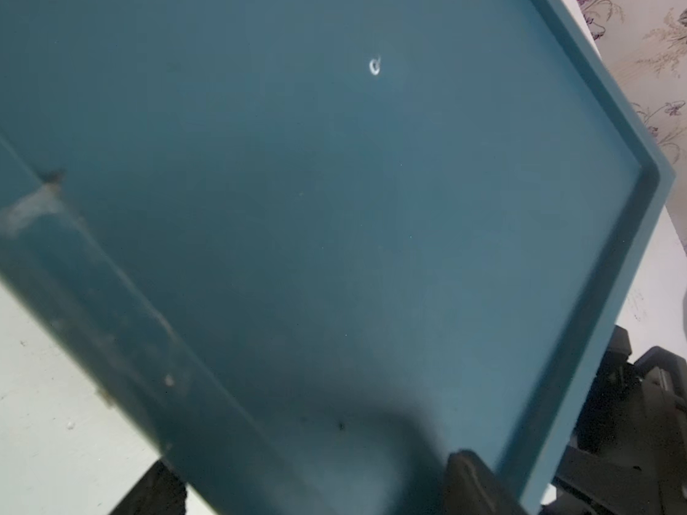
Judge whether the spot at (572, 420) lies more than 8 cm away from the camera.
Yes
